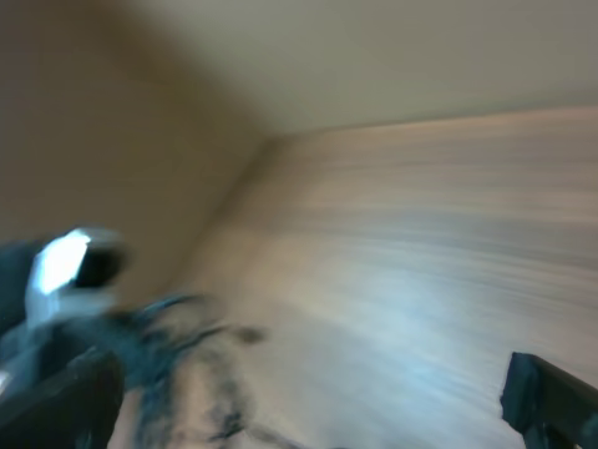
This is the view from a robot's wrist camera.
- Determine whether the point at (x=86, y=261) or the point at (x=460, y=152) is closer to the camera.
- The point at (x=86, y=261)
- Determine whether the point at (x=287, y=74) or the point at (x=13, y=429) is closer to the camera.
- The point at (x=13, y=429)
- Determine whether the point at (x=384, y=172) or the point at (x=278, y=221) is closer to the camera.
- The point at (x=384, y=172)
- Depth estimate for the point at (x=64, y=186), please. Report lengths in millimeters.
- 848mm
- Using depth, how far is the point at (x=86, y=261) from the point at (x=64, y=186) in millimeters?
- 620mm
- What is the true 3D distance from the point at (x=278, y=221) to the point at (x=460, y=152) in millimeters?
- 375mm
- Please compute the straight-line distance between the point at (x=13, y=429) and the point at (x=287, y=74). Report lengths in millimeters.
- 823mm
